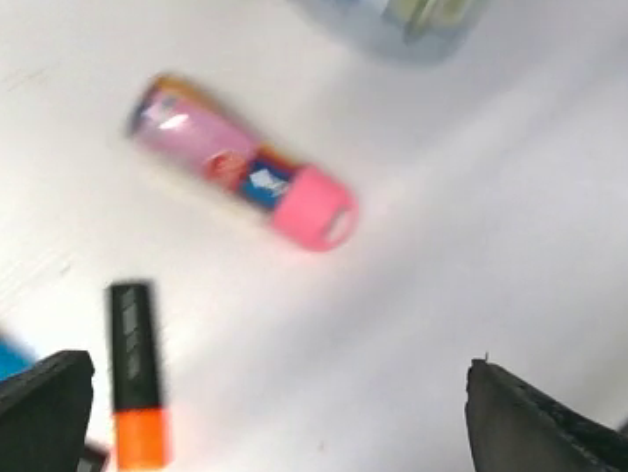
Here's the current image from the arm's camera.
From the viewpoint of this photo, the orange-capped marker located at (136, 377) is 37.0 centimetres away.
Weighing the pink tube located at (245, 164) against the spot at (461, 201) for camera distance, the nearer is the pink tube located at (245, 164).
The spot at (262, 442) has a depth from the camera of 38.9 centimetres.
distance from the orange-capped marker located at (136, 377) to the spot at (125, 451) is roughly 4.0 centimetres
How much farther the spot at (219, 13) is than the spot at (389, 41) from the camera: 22.9 centimetres.
The z-distance from the camera to the spot at (125, 451) is 36.4 centimetres.
Straight-line distance, the spot at (618, 166) to the pink tube located at (245, 164): 24.9 centimetres.
Along the camera's viewing axis, the spot at (618, 166) is 45.7 centimetres out.
